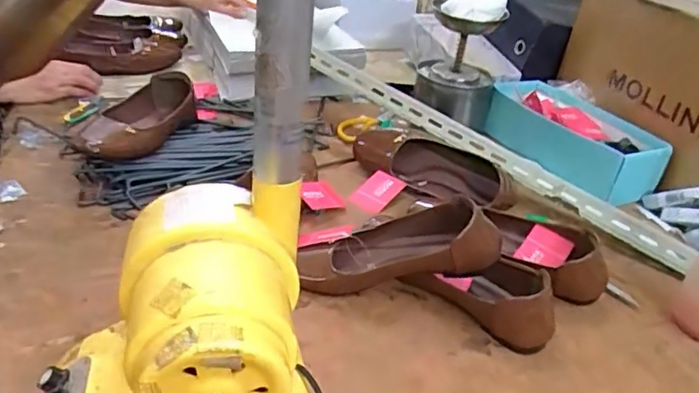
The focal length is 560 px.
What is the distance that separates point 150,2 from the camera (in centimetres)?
119.9

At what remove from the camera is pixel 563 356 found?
23.24 inches

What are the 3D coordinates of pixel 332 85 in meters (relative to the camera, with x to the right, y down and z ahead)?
(-0.032, -0.204, 1.037)

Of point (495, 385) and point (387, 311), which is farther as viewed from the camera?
point (387, 311)

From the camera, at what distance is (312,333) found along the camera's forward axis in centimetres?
58.6

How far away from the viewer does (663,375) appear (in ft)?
1.902

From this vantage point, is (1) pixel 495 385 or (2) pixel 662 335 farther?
(2) pixel 662 335

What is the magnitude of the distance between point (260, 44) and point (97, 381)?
289 mm

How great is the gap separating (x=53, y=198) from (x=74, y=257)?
0.124 meters

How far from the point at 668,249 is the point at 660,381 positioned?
8.86 inches

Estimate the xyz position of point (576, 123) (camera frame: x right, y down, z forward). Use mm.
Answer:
(374, -120, 928)

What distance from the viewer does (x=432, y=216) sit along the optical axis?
0.638 meters

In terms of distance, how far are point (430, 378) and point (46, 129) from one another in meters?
0.680

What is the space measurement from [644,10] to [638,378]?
2.030 ft

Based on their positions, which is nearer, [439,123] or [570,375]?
[570,375]

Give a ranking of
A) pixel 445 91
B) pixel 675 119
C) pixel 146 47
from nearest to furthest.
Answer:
pixel 675 119 → pixel 445 91 → pixel 146 47

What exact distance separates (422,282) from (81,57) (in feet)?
2.475

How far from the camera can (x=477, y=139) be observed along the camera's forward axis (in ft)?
2.802

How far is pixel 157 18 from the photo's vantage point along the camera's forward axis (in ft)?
4.129

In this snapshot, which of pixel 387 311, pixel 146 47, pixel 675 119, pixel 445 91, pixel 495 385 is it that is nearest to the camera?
pixel 495 385

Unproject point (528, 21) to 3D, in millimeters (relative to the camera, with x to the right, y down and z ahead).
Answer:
(315, -307, 989)

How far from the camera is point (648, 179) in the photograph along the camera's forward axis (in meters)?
0.864

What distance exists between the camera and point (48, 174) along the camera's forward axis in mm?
797
